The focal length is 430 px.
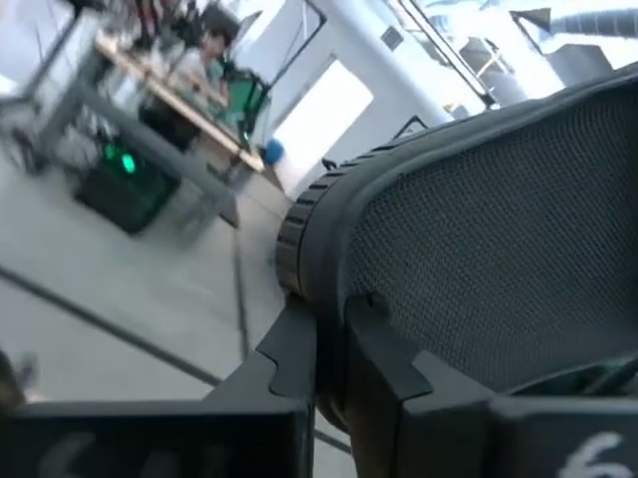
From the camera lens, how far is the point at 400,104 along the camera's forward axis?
15.466 feet

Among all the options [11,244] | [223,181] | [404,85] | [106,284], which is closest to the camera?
[11,244]

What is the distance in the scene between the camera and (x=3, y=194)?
2084 mm

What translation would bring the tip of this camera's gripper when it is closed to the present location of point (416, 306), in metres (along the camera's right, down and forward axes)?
(0.029, 0.002, 0.034)

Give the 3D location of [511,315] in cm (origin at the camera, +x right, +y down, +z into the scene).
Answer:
(7.0, 2.8, 16.2)

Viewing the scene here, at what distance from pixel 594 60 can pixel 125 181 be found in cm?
371.9

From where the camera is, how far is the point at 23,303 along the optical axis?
65.83 inches

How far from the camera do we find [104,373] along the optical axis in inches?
67.48

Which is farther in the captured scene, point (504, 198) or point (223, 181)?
point (223, 181)

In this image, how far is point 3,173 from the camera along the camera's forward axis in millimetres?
2213

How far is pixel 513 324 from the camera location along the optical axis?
163mm

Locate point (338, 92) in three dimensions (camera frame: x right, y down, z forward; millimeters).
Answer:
(203, -1618, 4778)

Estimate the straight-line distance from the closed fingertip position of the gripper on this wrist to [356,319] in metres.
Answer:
0.021

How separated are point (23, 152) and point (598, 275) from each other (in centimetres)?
301.2

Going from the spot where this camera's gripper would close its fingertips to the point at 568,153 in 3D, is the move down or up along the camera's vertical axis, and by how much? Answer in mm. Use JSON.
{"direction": "up", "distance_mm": 51}

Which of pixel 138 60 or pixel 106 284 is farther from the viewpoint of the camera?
pixel 138 60

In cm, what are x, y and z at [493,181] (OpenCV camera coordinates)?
(5.8, -1.9, 14.9)

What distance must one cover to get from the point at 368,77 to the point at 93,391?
13.361 feet

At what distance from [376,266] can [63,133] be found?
3125 mm

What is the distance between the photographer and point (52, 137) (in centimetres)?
262.5

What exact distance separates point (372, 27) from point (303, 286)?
16.203 ft

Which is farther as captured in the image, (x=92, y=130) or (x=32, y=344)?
(x=92, y=130)

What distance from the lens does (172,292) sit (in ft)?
8.361

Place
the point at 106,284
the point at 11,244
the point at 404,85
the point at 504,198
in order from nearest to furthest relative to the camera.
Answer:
the point at 504,198, the point at 11,244, the point at 106,284, the point at 404,85

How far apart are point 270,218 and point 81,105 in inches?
116.60

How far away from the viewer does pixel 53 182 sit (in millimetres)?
2511

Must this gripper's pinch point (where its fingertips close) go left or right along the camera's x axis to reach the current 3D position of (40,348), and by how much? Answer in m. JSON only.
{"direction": "left", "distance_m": 1.076}
